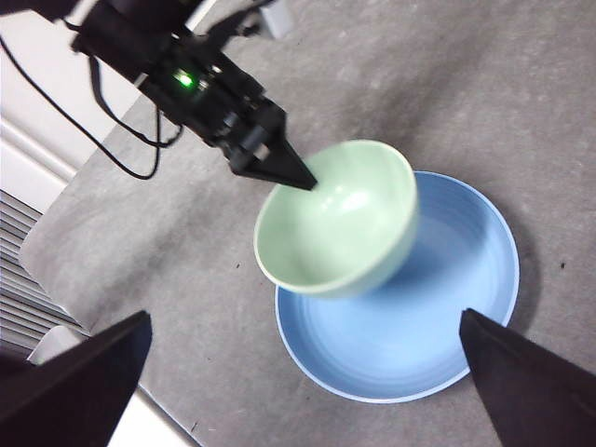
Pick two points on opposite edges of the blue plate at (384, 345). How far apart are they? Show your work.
Actual span ≈ 18.5 cm
Opposite edges: (313, 379), (504, 221)
Span in the image = √((504 - 313)² + (379 - 221)²) = 248 px
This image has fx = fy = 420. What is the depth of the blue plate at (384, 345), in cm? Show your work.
Distance = focal length × actual span / span in the image = 420 × 18.5 / 248 = 31.3 cm
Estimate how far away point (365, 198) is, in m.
0.369
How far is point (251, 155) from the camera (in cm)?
34.0
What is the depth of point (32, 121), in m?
1.249
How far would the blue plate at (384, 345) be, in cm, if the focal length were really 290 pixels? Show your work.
Distance = focal length × actual span / span in the image = 290 × 18.5 / 248 = 21.6 cm
